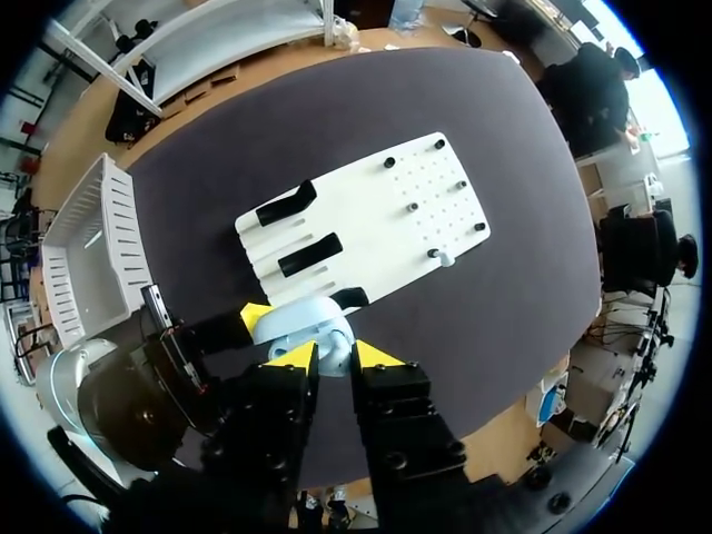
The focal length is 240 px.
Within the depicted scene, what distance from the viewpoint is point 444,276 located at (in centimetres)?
27.8

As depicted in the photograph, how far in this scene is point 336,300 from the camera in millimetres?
245

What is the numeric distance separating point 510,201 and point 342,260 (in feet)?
0.880

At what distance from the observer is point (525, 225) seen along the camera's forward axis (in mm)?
284

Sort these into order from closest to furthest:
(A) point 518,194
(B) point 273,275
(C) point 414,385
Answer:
(C) point 414,385 < (B) point 273,275 < (A) point 518,194

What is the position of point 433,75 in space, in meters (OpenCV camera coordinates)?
(0.147, -0.299, 0.273)

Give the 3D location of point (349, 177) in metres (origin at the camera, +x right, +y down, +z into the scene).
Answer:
(0.009, -0.096, 0.264)

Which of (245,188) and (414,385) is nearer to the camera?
(414,385)

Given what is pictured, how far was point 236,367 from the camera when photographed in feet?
0.877

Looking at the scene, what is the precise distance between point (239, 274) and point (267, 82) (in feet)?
0.915

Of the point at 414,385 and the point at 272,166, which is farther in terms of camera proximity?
the point at 272,166

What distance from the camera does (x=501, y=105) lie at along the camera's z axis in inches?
11.00

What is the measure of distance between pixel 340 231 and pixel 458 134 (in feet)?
0.748

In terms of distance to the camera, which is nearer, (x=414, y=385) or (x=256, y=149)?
(x=414, y=385)

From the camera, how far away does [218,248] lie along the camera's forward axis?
10.40 inches

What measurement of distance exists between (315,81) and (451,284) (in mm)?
337

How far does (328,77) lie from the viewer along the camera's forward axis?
0.265 m

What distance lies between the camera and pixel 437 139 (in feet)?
0.883

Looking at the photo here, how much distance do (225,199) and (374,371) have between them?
0.268 meters

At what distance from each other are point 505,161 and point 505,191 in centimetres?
5.3

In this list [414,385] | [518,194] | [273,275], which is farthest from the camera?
[518,194]

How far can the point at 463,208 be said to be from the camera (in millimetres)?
273

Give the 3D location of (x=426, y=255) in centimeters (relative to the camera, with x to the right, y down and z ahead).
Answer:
(10.1, -0.5, 27.2)
